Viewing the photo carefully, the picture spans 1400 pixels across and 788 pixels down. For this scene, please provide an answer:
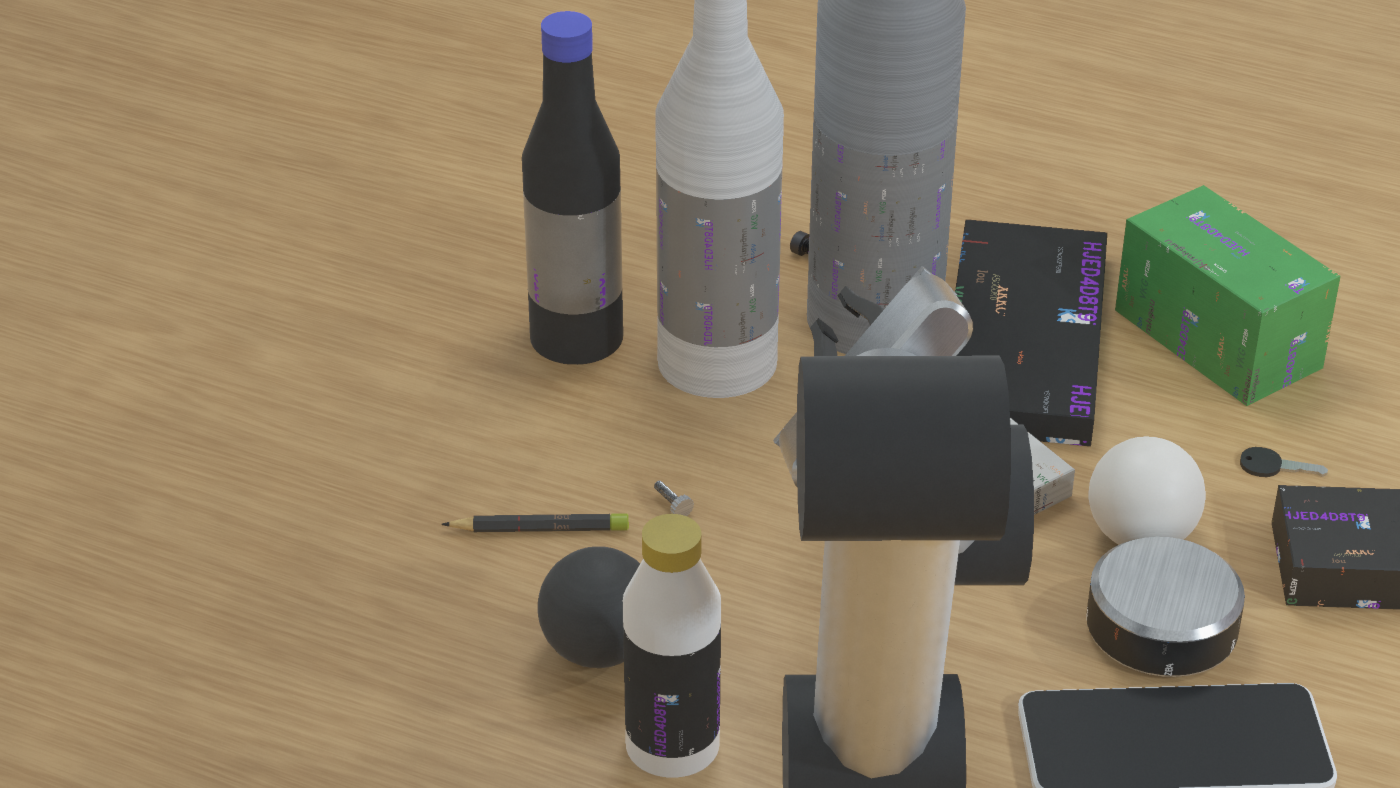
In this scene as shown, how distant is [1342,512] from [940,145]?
322mm

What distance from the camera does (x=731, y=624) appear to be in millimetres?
1504

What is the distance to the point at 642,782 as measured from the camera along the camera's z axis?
141.0 cm

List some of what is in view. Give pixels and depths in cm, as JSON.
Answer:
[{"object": "bottle", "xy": [572, 206], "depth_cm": 161.3}, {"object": "ball", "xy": [587, 605], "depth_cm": 143.4}]

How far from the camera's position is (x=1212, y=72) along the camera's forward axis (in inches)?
77.32

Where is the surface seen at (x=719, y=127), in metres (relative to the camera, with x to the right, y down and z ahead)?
(0.011, -0.154, 1.544)

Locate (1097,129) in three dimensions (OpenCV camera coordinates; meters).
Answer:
(0.284, -0.189, 1.904)

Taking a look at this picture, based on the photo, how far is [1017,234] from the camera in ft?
5.783

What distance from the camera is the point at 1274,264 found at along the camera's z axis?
1.650 metres

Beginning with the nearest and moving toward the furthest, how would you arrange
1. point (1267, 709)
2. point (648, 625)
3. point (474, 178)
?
point (648, 625)
point (1267, 709)
point (474, 178)

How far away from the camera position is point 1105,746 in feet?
4.659

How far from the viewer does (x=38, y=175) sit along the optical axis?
1854mm

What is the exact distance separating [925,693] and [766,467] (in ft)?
1.467

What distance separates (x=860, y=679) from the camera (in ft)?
3.809

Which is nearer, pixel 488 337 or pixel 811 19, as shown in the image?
pixel 488 337

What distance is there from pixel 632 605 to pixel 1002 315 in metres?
0.437

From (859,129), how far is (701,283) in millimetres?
132

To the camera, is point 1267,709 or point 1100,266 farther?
point 1100,266
